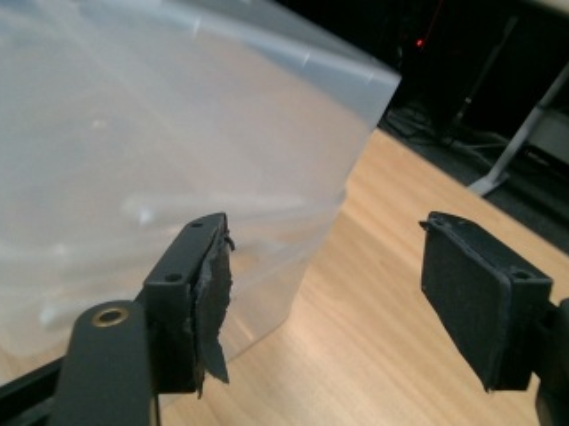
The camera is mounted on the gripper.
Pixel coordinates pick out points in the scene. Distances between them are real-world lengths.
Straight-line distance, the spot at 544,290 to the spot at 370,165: 38.9 centimeters.
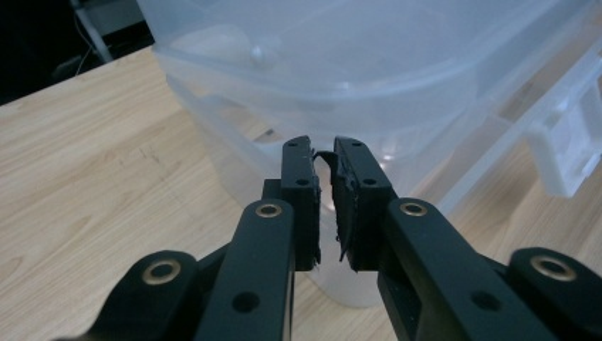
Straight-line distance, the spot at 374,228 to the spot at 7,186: 35.0 centimeters.
